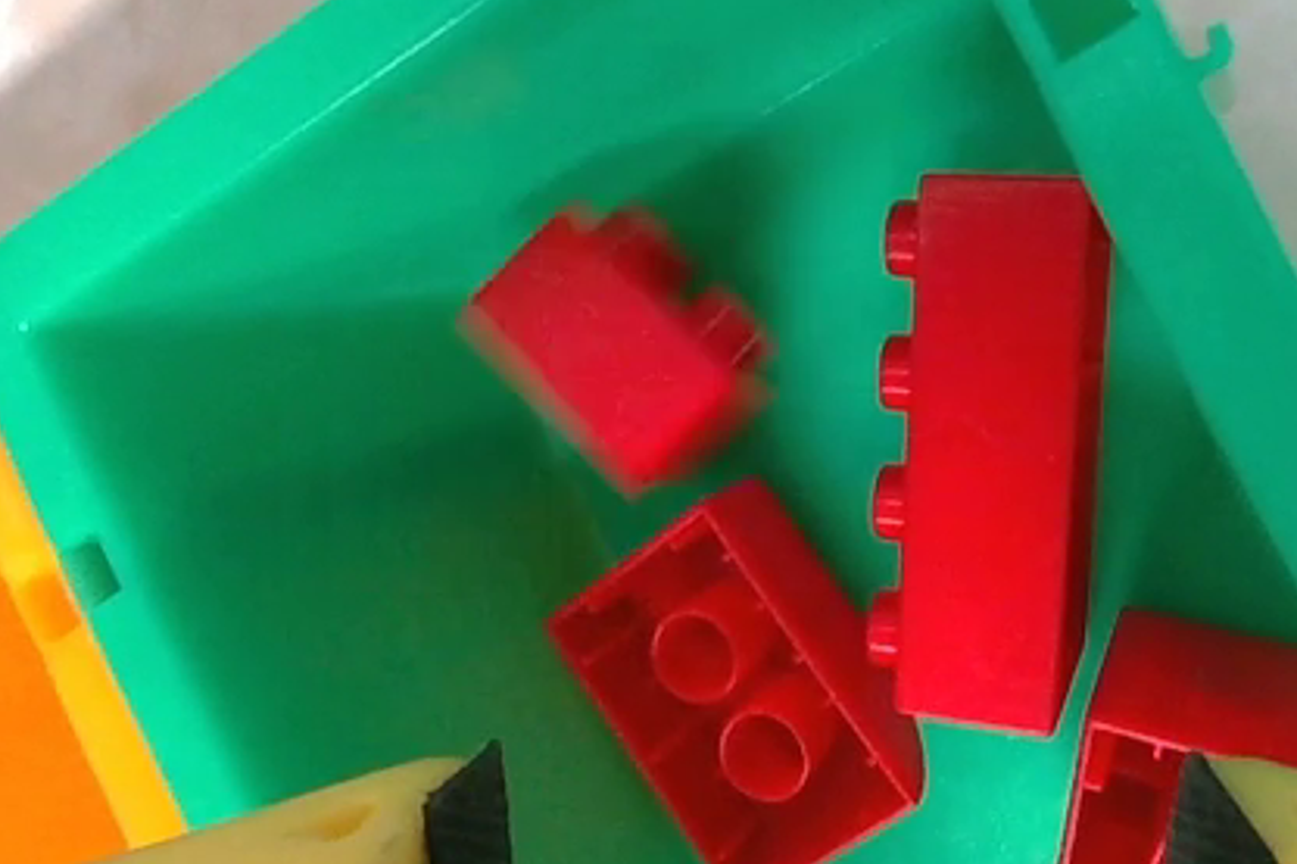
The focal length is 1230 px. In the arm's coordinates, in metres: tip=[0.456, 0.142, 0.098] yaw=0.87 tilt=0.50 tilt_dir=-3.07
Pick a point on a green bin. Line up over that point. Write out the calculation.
Green bin: pixel (238, 403)
Where the gripper would land: (993, 619)
Offset right in the image ≈ -0.085 m
Offset up in the image ≈ 0.025 m
Image right, in the arm's axes = (cos(yaw), sin(yaw)) = (cos(0.87), sin(0.87)) = (0.645, 0.764)
Image up, in the arm's axes = (-sin(yaw), cos(yaw)) = (-0.764, 0.645)
Move = offset right × image right + offset up × image up = -0.085 × (0.645, 0.764) + 0.025 × (-0.764, 0.645) = (-0.074, -0.049) m
Target = tip + move = (0.456, 0.142) + (-0.074, -0.049) = (0.382, 0.093) m
Length of the move = √((-0.074)² + (-0.049)²) = 0.089 m
Lined up to begin with (within 0.02 m)? 0.089 ≥ 0.02, so no
